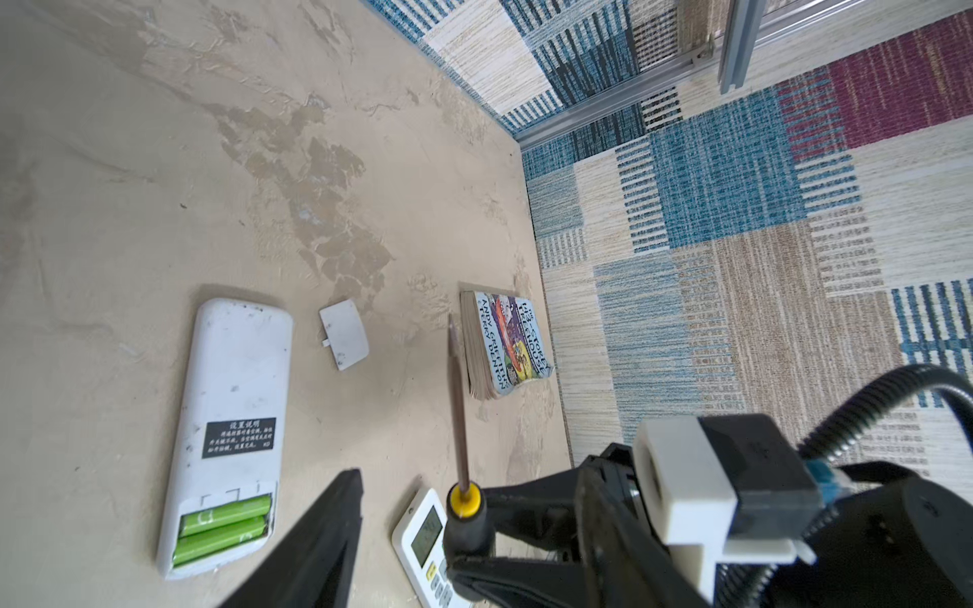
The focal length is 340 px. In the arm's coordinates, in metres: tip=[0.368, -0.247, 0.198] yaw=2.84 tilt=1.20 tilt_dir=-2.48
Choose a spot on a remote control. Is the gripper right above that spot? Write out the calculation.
Remote control: pixel (232, 421)
Spot straight below the gripper: (200, 474)
Error right in the picture ≈ 0.008 m
Error up in the picture ≈ 0.025 m
Picture right, in the arm's axes = (cos(yaw), sin(yaw)) = (cos(2.84), sin(2.84)) = (-0.955, 0.297)
Picture up, in the arm's axes = (-sin(yaw), cos(yaw)) = (-0.297, -0.955)
Move = error right × picture right + error up × picture up = 0.008 × (-0.955, 0.297) + 0.025 × (-0.297, -0.955) = (-0.015, -0.021) m
Goal = tip + move = (0.368, -0.247) + (-0.015, -0.021) = (0.353, -0.268) m
Distance to move = √((-0.015)² + (-0.021)²) = 0.026 m
Lined up (within 0.02 m)? 0.026 ≥ 0.02, so no
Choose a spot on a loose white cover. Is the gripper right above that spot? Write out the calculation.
Loose white cover: pixel (345, 335)
Spot straight below the gripper: (200, 474)
Error right in the picture ≈ 0.081 m
Error up in the picture ≈ 0.092 m
Picture right, in the arm's axes = (cos(yaw), sin(yaw)) = (cos(2.84), sin(2.84)) = (-0.955, 0.297)
Picture up, in the arm's axes = (-sin(yaw), cos(yaw)) = (-0.297, -0.955)
Move = error right × picture right + error up × picture up = 0.081 × (-0.955, 0.297) + 0.092 × (-0.297, -0.955) = (-0.105, -0.064) m
Goal = tip + move = (0.368, -0.247) + (-0.105, -0.064) = (0.263, -0.311) m
Distance to move = √((-0.105)² + (-0.064)²) = 0.123 m
Lined up (within 0.02 m)? 0.123 ≥ 0.02, so no
